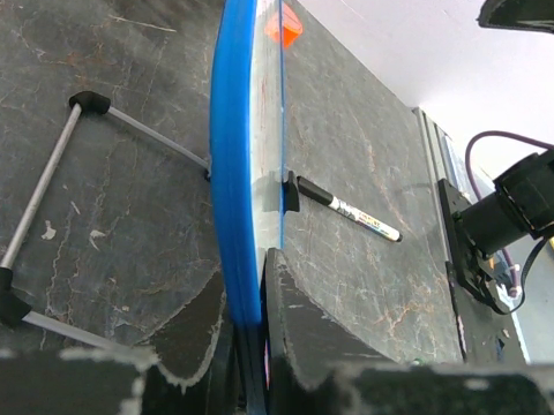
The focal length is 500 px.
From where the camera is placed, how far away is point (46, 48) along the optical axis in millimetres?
304

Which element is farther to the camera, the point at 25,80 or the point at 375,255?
the point at 375,255

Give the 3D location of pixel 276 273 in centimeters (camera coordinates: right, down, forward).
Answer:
(0.0, 1.5, 11.8)

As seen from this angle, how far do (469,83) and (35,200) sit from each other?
0.76 m

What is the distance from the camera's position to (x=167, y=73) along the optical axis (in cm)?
38.2

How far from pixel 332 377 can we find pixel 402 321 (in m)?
0.41

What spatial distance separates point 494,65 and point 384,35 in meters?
0.18

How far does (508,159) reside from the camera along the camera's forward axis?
898mm

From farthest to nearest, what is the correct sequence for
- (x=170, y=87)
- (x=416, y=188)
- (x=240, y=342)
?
(x=416, y=188), (x=170, y=87), (x=240, y=342)

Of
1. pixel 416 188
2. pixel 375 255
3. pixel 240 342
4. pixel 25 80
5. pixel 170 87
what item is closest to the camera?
pixel 240 342

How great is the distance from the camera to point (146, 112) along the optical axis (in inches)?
13.27

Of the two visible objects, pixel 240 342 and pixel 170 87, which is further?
pixel 170 87

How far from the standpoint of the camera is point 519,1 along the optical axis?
179 millimetres

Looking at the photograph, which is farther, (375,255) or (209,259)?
(375,255)

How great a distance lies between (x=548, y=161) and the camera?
0.53 m

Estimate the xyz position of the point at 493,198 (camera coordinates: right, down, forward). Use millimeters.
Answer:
(252, -10, 591)

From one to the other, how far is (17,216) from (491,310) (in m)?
0.50

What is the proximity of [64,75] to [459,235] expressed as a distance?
0.47 meters

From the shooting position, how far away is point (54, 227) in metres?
0.24

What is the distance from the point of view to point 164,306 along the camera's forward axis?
0.26m

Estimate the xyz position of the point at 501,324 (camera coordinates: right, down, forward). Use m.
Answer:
(0.246, 0.128, 0.558)

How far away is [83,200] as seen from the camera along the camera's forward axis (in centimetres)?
26.0

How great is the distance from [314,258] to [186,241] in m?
0.12
